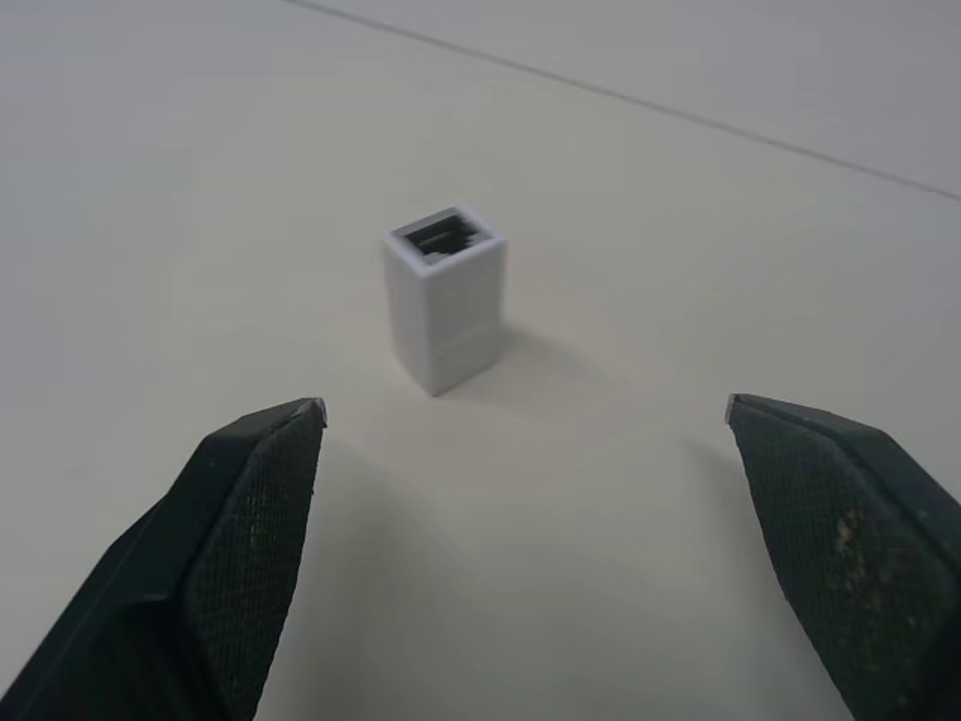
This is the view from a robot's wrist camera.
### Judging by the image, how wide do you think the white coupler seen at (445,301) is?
about 0.024 m

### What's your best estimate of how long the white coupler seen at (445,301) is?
about 0.039 m

